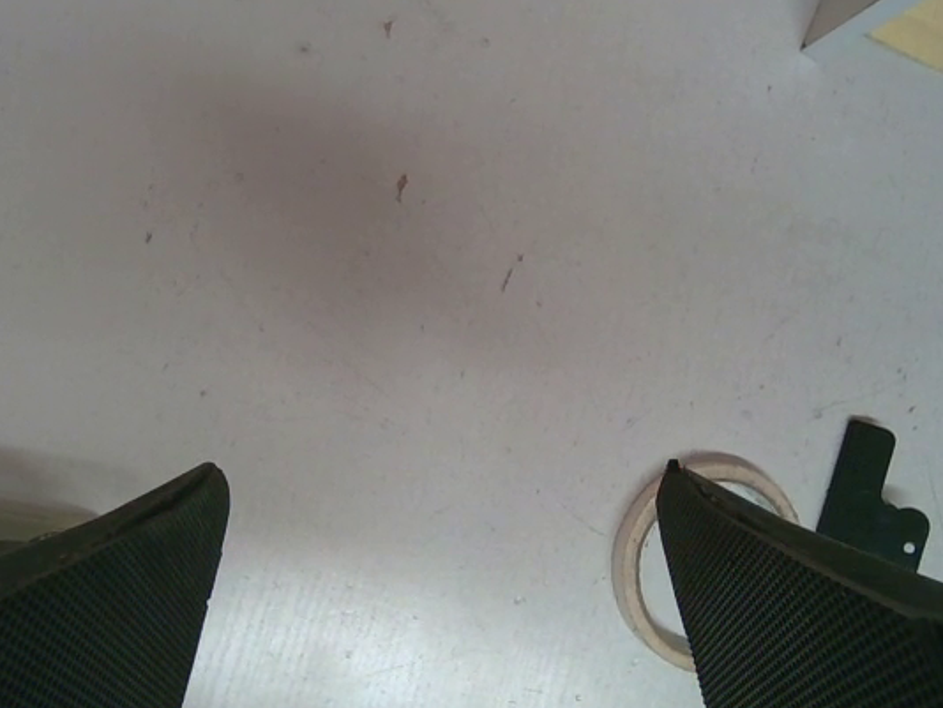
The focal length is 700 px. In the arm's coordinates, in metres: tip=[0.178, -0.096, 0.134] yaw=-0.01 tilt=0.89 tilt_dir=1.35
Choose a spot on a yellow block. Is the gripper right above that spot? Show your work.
Yellow block: at (926, 36)
Spot straight below the gripper: (361, 440)
Gap right in the image ~ 0.271 m
Gap up in the image ~ 0.192 m
Image right, in the arm's axes = (cos(yaw), sin(yaw)) = (cos(-0.01), sin(-0.01)) = (1.000, -0.010)
Image up, in the arm's axes = (-sin(yaw), cos(yaw)) = (0.010, 1.000)
Move = gap right * image right + gap up * image up = 0.271 * (1.000, -0.010) + 0.192 * (0.010, 1.000) = (0.273, 0.189) m
Goal = tip + move = (0.178, -0.096) + (0.273, 0.189) = (0.451, 0.093) m
Distance to move = sqrt(0.273**2 + 0.189**2) = 0.332 m
Lined up (within 0.02 m)? 0.332 >= 0.02, so no
